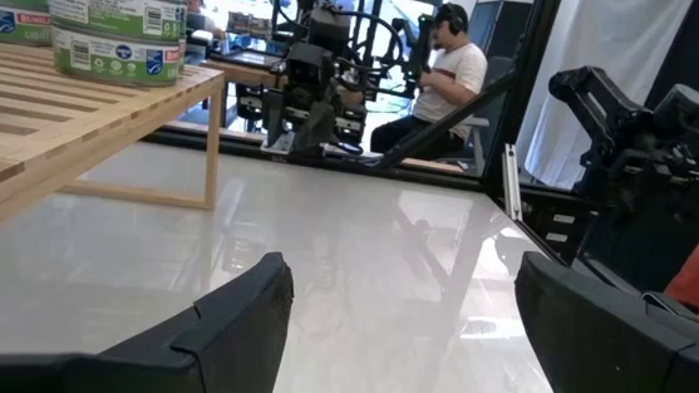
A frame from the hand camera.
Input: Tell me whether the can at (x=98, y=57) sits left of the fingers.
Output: yes
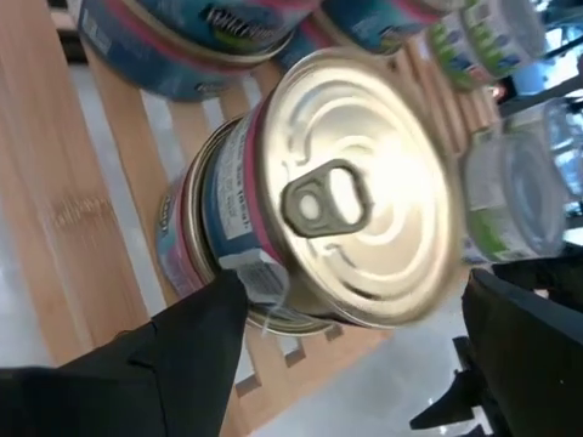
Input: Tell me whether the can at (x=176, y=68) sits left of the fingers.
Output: yes
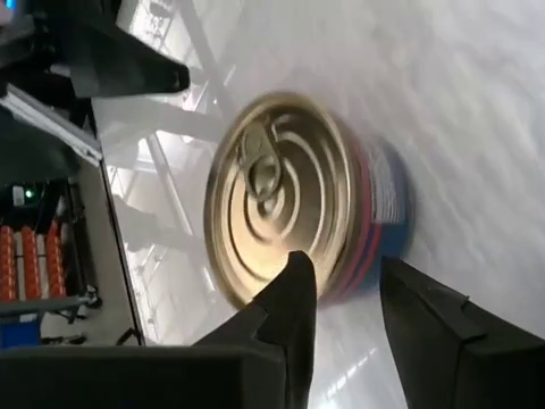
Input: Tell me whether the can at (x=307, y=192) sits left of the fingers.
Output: yes
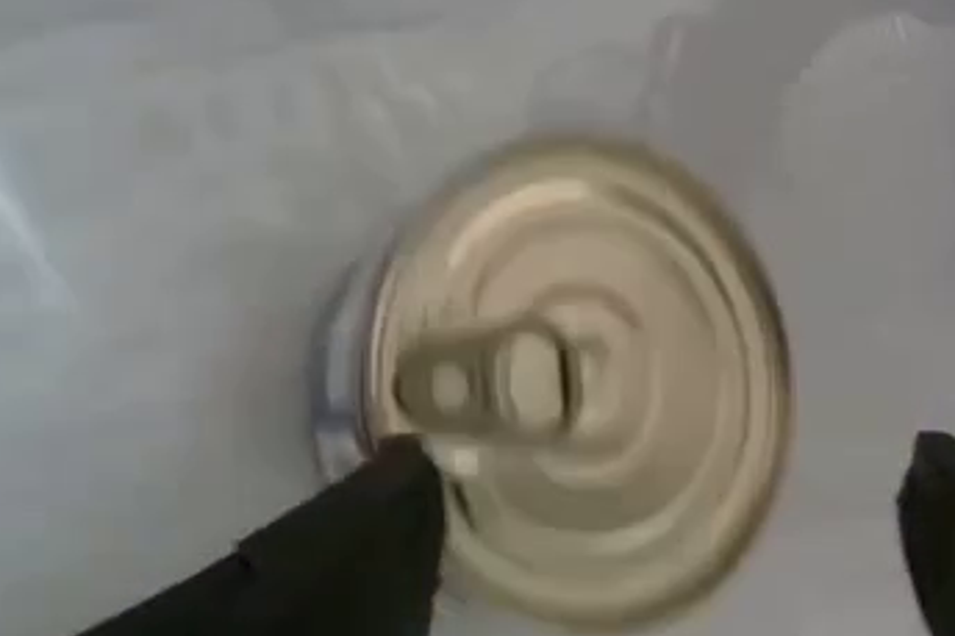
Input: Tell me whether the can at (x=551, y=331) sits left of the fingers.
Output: yes
